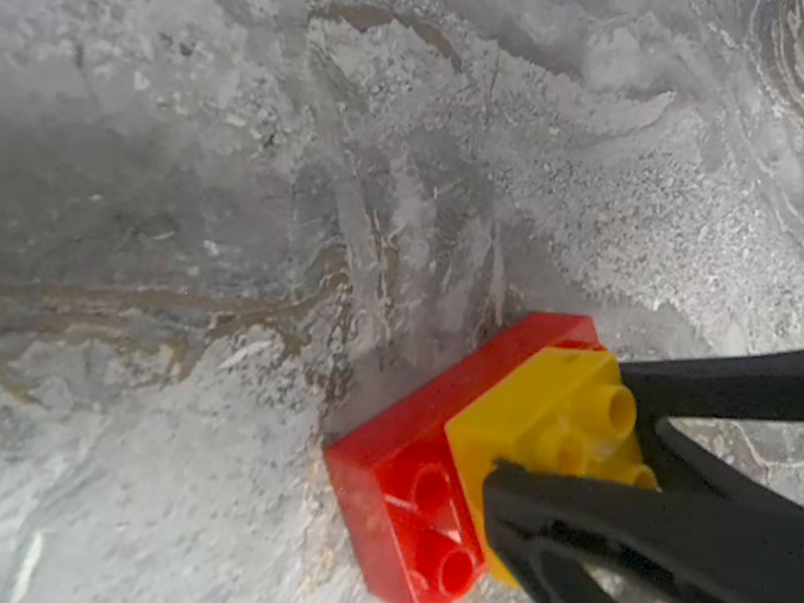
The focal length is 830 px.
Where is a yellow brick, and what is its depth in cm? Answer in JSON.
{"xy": [557, 417], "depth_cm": 16.2}
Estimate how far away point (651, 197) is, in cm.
23.2
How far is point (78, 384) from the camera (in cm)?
13.8
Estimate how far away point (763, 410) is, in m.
0.165
